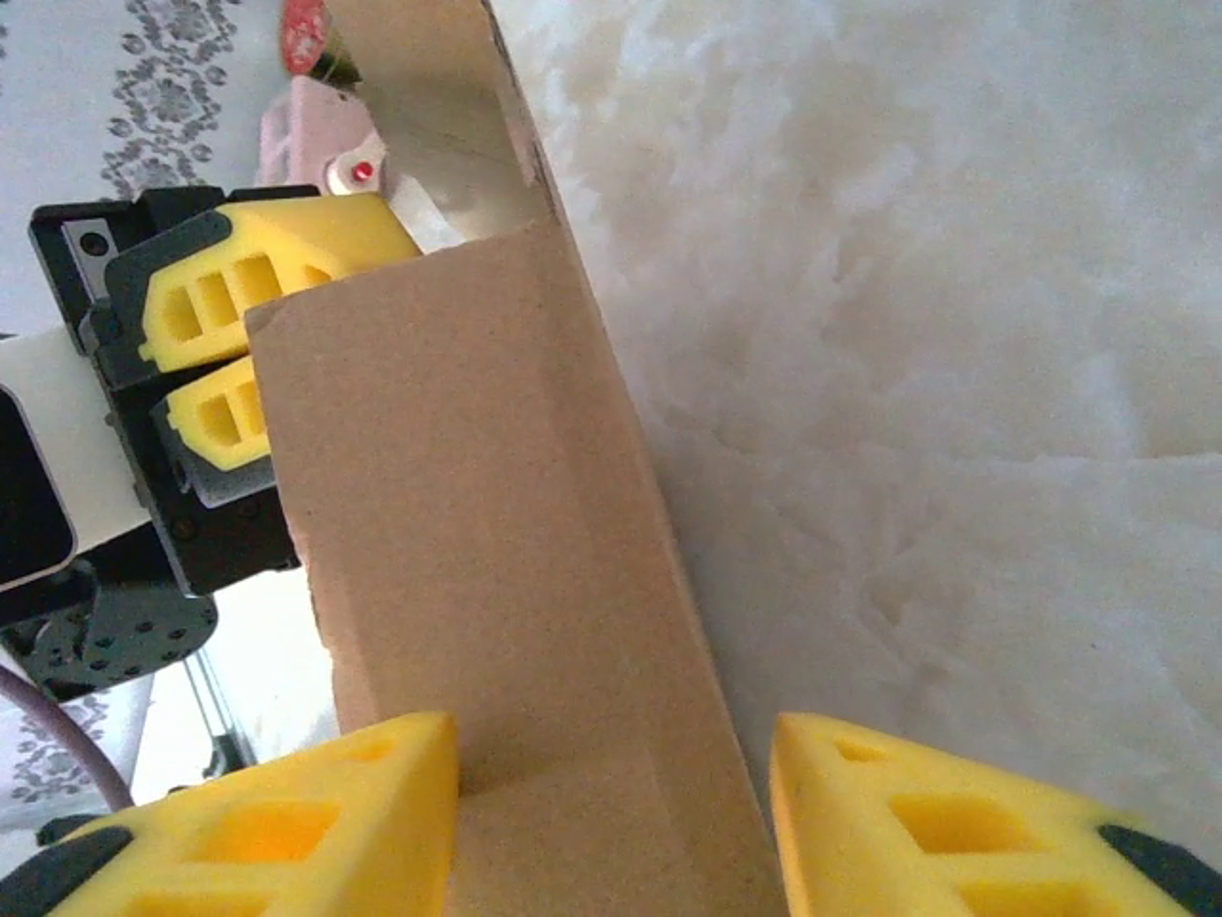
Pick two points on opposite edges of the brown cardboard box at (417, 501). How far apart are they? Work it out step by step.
Physical size ≈ 5.2 cm
Endpoints: (296, 540), (638, 431)
Size in pixels = √((638 − 296)² + (540 − 431)²) = 359 px
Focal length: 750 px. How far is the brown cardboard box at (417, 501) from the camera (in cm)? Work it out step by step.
Distance from the camera = focal length × physical size ÷ size in pixels = 750 × 5.2 ÷ 359 = 10.9 cm
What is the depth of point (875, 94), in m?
0.22
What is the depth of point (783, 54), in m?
0.25
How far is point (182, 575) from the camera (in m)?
0.18
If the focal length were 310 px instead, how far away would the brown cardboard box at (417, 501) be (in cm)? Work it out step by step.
Distance from the camera = focal length × physical size ÷ size in pixels = 310 × 5.2 ÷ 359 = 4.5 cm
